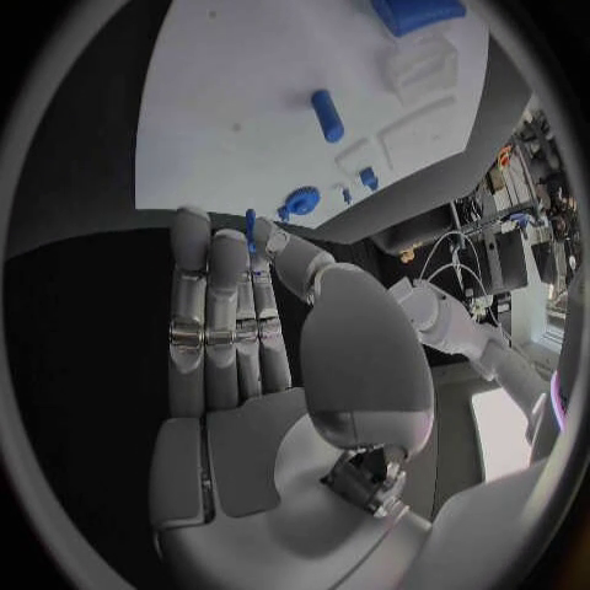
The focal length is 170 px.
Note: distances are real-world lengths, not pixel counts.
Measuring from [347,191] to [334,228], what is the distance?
0.866 ft

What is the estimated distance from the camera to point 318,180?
0.766 ft

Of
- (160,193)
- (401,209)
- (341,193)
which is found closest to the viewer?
(160,193)

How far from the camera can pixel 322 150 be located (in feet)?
0.573

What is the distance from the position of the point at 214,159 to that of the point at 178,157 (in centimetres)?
3.8

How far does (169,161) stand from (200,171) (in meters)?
0.038

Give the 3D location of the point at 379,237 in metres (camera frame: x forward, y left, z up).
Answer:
(1.290, -0.780, 0.395)

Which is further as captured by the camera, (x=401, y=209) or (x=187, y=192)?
(x=401, y=209)

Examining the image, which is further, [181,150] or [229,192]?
[229,192]

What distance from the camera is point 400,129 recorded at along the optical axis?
0.139 metres

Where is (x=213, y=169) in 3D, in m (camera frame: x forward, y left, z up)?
(0.153, 0.086, 0.113)

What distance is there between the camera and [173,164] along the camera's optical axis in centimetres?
12.2

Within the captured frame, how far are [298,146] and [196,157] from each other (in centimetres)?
11.2

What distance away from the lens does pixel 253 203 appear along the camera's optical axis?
0.249 metres

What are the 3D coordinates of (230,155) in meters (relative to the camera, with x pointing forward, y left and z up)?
(0.145, 0.063, 0.118)

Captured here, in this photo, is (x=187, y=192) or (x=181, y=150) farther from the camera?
(x=187, y=192)

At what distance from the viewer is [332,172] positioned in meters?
0.222

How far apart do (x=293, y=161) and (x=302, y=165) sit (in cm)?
1.8

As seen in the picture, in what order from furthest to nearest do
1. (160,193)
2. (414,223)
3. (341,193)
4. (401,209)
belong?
(414,223) > (401,209) > (341,193) > (160,193)

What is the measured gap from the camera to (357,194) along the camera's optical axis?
30.4 cm

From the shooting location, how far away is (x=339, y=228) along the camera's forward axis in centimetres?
51.9

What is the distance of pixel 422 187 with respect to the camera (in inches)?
12.32

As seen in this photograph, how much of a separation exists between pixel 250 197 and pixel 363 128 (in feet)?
0.568
